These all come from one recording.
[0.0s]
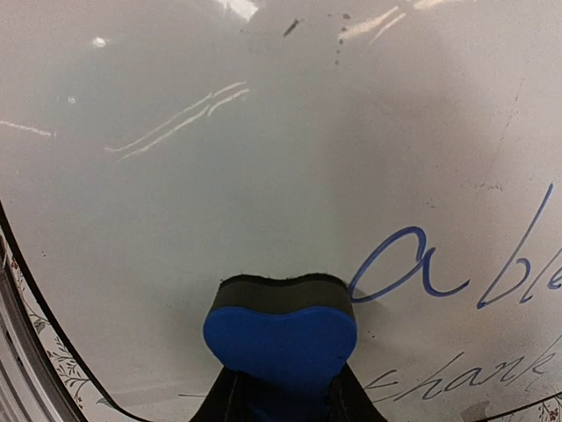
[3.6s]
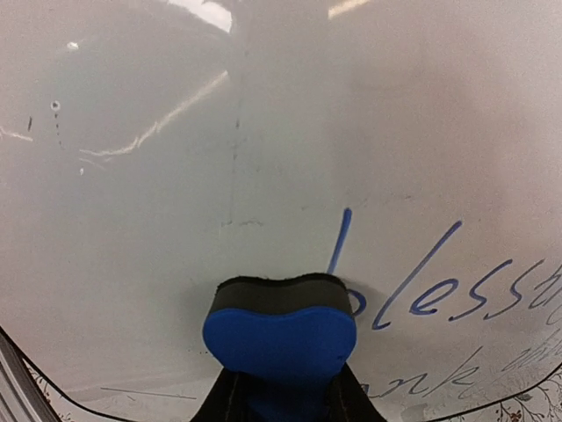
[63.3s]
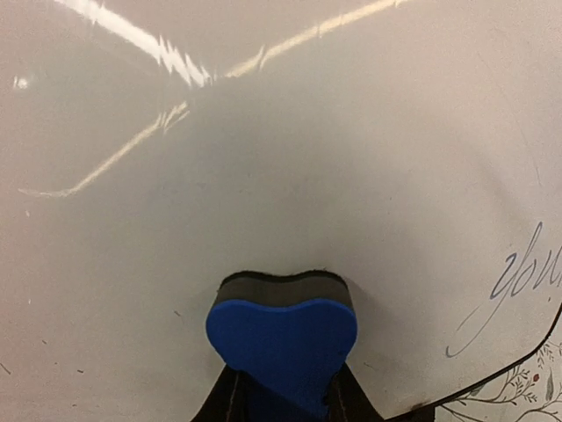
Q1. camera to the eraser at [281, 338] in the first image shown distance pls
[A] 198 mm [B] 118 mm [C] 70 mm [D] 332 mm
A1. C

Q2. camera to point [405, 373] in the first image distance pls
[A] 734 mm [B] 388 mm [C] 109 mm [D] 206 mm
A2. C

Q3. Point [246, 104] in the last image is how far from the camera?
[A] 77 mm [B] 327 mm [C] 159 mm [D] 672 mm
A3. A

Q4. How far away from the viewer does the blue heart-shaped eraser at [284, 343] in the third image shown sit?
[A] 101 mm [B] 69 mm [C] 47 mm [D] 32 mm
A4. B

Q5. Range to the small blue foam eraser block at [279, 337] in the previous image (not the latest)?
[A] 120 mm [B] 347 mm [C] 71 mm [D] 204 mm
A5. C

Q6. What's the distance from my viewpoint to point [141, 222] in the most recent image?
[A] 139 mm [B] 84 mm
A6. B

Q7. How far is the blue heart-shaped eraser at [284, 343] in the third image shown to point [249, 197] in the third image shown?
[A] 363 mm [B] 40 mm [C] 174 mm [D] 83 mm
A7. B

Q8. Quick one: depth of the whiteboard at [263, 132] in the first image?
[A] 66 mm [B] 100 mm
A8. A

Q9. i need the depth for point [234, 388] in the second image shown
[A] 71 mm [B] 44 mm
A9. A

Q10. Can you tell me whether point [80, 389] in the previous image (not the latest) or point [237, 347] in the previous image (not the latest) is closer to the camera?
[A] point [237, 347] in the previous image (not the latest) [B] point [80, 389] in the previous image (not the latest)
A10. A

